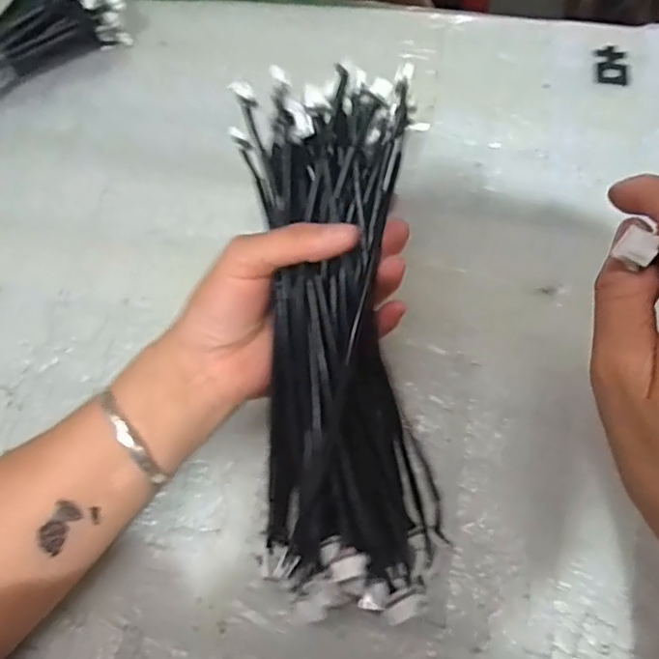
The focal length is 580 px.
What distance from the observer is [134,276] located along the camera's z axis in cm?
39.2

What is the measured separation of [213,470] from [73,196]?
222mm

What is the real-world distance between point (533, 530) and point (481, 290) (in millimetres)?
154

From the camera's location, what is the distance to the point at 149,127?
17.20 inches

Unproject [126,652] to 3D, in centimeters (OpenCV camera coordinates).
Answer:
(-10.6, 16.9, 30.5)

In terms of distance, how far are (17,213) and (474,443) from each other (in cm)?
34.3

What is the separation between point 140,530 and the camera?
33.0 cm

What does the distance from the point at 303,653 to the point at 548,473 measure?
0.545 feet

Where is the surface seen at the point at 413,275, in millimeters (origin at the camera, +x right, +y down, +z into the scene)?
(56, -36, 390)

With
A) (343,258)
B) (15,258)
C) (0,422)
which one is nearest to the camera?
(343,258)

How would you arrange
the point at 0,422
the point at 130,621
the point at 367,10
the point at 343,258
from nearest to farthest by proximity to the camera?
the point at 343,258 → the point at 130,621 → the point at 0,422 → the point at 367,10

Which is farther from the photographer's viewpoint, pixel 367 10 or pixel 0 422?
pixel 367 10

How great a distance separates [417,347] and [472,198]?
4.92 inches

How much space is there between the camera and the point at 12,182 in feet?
1.36

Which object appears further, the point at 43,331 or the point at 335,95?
the point at 43,331

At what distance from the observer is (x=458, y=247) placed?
0.40 meters

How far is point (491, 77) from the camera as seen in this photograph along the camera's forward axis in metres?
0.45

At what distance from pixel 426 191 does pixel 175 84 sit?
0.21m

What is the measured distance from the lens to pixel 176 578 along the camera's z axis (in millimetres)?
317

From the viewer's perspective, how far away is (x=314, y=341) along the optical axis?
0.28 m

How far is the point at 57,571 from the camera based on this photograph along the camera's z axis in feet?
0.92

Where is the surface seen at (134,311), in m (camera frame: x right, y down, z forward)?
(-0.128, -0.012, 0.383)

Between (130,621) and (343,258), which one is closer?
(343,258)
